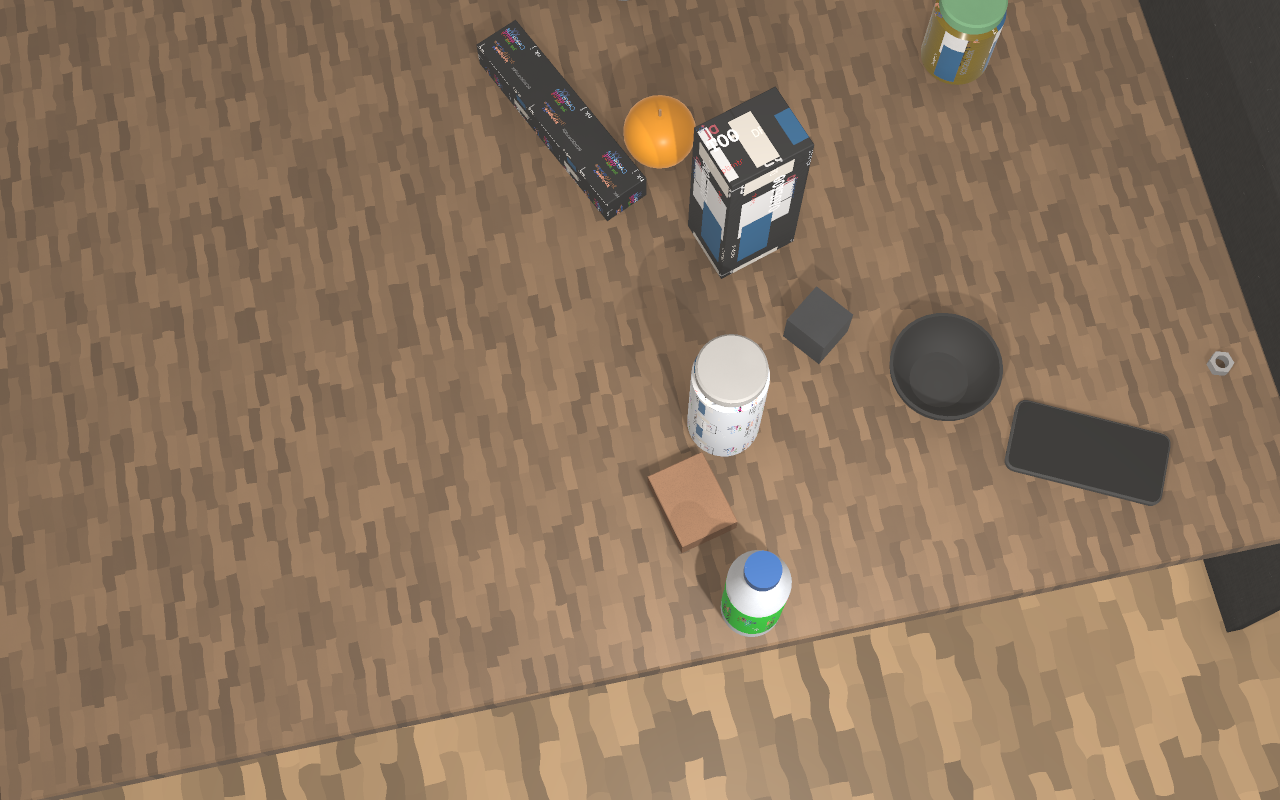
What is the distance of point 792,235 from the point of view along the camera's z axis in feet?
4.868

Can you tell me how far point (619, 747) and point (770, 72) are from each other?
2.818 feet

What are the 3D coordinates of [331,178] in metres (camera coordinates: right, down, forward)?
(-0.296, -0.212, 1.522)

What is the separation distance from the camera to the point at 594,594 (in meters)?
1.394

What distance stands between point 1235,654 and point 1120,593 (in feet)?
0.514

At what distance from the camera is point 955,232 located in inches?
59.17

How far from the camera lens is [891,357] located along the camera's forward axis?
1418mm

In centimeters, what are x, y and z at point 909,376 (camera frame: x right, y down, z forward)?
(24.6, -2.1, 145.2)

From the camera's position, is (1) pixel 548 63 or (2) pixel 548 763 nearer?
(1) pixel 548 63

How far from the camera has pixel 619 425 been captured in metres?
1.443

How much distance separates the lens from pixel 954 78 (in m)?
1.535

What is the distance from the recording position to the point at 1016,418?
143.6 centimetres

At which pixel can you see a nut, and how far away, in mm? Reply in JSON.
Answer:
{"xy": [1222, 357], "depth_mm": 1456}

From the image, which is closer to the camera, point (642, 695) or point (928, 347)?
point (928, 347)

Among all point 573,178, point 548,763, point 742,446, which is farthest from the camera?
point 548,763

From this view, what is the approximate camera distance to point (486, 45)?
152.5cm

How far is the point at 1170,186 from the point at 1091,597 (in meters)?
0.672

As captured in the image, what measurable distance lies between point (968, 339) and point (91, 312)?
811 millimetres
